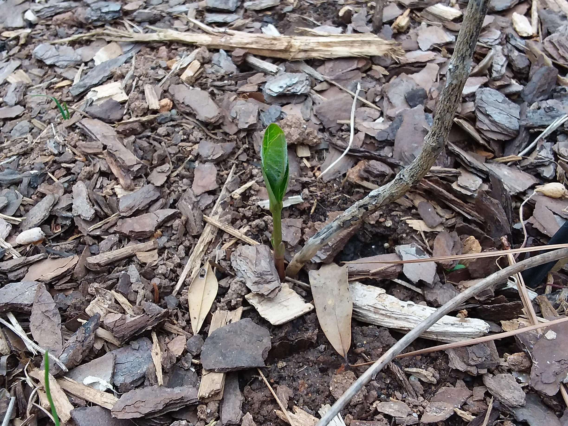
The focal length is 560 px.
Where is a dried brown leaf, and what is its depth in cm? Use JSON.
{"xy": [333, 304], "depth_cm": 30.9}
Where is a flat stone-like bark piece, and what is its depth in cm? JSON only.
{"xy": [153, 401], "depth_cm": 27.8}
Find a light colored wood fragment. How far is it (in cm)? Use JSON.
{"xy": [264, 42], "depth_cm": 42.5}
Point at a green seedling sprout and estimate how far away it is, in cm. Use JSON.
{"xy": [276, 184], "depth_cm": 28.1}
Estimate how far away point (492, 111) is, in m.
0.368
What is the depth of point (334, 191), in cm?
35.9
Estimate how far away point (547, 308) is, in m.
0.308
